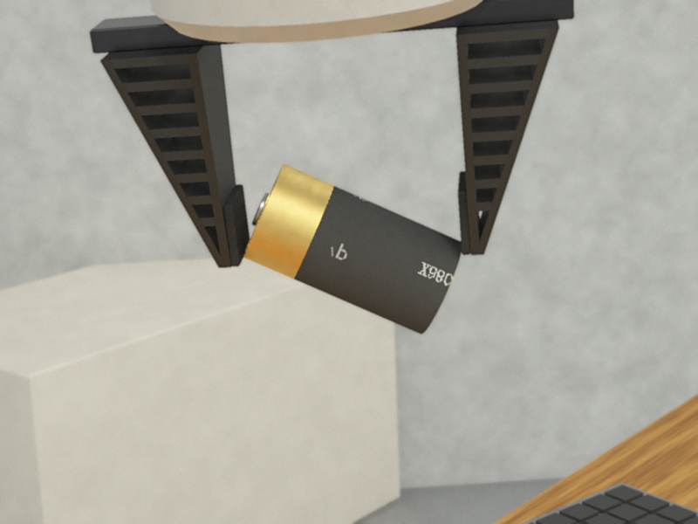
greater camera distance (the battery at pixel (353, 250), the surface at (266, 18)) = battery at pixel (353, 250)
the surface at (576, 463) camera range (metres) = 2.8
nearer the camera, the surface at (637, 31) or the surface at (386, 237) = surface at (386, 237)
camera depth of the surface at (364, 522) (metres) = 2.6
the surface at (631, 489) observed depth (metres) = 0.8
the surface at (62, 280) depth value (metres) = 2.5
